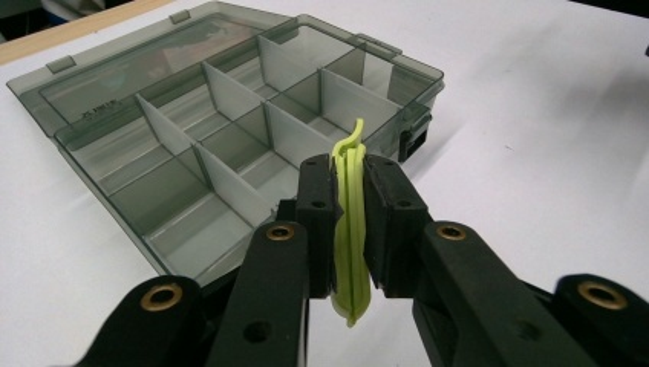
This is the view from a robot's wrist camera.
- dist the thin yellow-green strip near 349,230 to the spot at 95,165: 20.2 cm
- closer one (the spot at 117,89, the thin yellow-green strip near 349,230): The thin yellow-green strip near 349,230
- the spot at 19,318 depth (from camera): 15.7 cm
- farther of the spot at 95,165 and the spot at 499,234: The spot at 95,165
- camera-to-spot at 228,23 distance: 33.1 cm
